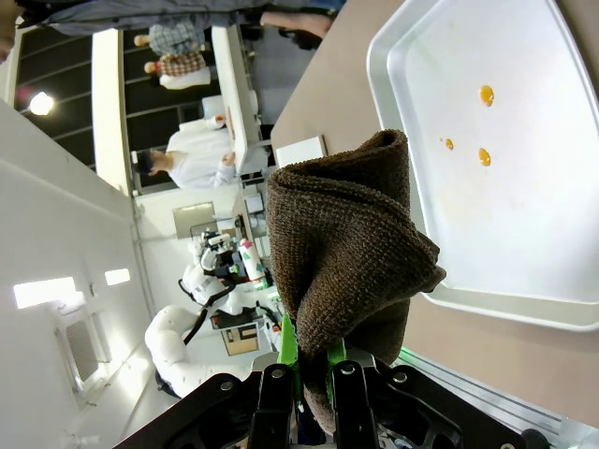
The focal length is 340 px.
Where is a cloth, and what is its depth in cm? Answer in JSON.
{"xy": [352, 259], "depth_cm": 11.1}
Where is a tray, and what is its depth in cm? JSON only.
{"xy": [512, 224], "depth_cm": 29.1}
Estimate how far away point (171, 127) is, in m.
5.725
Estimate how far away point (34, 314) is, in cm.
188.6
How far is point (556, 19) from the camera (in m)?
0.170
